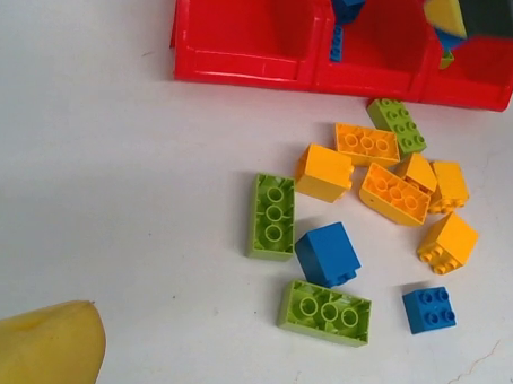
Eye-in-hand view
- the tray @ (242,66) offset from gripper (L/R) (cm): 7 to the left
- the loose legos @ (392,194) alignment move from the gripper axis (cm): 7 to the right, 13 down
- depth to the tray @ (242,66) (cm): 37
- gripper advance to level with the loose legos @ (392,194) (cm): 28
